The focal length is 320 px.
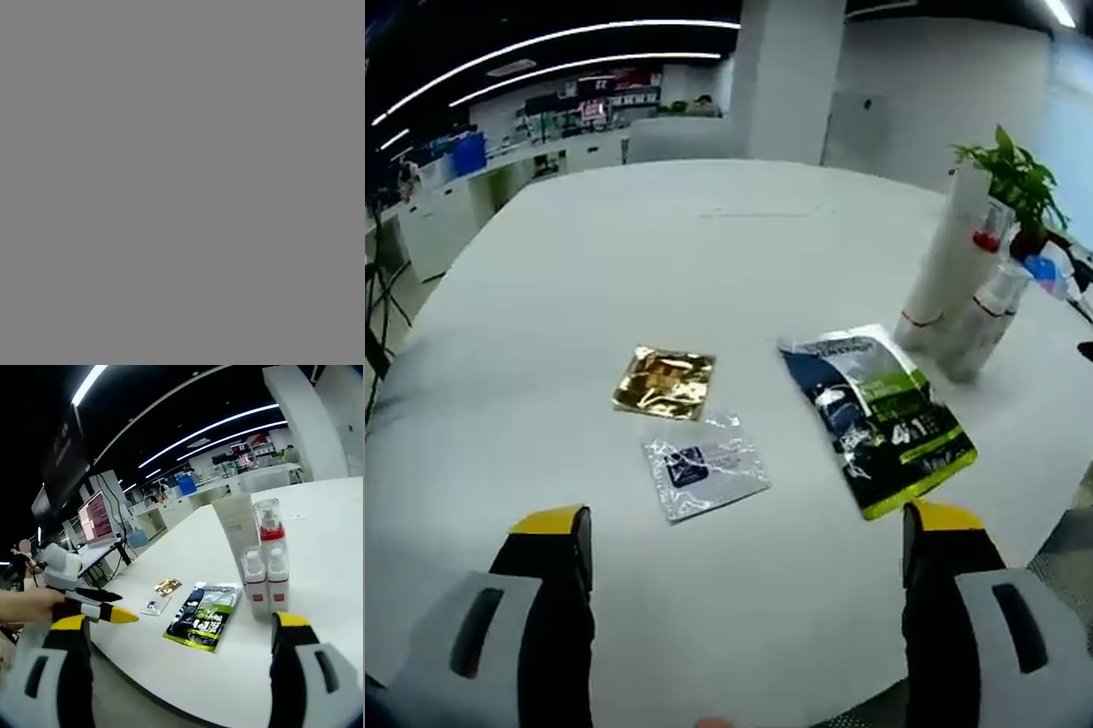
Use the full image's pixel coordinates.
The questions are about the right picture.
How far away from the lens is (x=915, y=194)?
0.919 m

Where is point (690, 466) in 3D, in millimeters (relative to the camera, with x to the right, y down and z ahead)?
(-24, 62, 186)

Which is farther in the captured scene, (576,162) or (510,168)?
(510,168)

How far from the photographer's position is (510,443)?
0.602ft

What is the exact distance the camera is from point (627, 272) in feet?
1.124

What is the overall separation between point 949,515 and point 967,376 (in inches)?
9.50

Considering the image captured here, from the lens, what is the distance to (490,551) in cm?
12.8

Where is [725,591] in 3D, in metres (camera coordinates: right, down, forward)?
(-0.003, 0.116, 0.135)

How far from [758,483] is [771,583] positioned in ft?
0.201

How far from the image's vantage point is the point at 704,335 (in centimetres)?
27.1

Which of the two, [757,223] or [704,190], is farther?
[704,190]

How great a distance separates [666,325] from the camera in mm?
279

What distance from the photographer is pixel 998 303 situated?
0.614ft

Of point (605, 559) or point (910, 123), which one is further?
point (910, 123)

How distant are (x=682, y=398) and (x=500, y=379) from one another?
163mm

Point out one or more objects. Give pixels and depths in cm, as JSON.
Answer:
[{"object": "white tube", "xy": [949, 253], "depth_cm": 20.2}]

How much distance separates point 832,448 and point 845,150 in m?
3.403

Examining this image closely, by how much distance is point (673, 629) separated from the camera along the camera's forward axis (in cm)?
11.7
